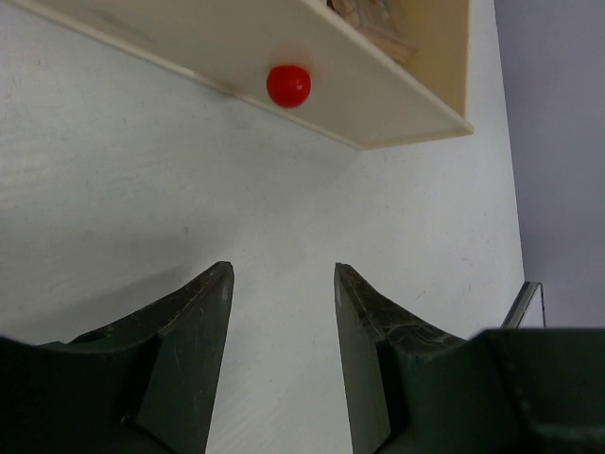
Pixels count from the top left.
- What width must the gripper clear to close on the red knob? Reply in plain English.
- 1.9 cm
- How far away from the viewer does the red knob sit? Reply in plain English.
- I'd estimate 15.3 cm.
